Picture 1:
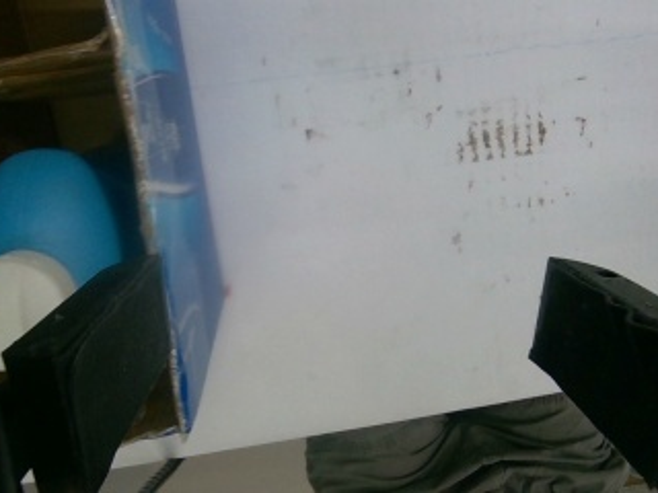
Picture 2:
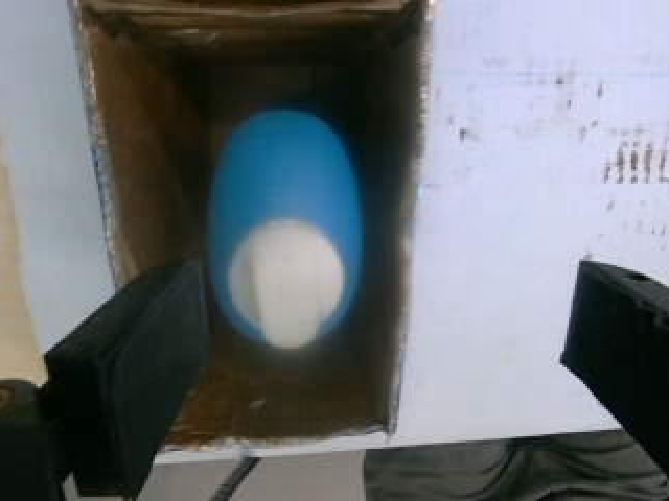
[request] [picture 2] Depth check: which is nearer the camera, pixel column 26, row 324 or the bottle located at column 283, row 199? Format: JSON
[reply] {"value": "bottle located at column 283, row 199"}
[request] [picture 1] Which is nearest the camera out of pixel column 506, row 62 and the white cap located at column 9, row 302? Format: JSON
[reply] {"value": "white cap located at column 9, row 302"}
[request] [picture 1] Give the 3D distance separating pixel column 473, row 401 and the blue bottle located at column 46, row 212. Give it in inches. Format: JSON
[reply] {"value_in": 15.0}
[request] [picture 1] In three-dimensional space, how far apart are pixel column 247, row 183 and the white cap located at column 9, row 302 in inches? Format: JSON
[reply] {"value_in": 8.3}
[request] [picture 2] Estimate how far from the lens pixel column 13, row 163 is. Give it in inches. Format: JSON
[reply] {"value_in": 11.8}
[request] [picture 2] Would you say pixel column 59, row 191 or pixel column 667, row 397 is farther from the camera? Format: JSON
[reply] {"value": "pixel column 59, row 191"}
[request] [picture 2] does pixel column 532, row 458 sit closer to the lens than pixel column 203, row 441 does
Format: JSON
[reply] {"value": false}
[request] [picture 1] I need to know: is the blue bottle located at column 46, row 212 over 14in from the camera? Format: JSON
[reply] {"value": false}
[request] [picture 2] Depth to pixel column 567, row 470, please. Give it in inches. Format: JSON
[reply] {"value_in": 21.8}
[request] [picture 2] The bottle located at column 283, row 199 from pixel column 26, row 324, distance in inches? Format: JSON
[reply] {"value_in": 11.8}
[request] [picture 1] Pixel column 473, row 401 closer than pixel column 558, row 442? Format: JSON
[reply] {"value": true}
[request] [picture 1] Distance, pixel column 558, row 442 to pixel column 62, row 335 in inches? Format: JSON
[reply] {"value_in": 24.9}
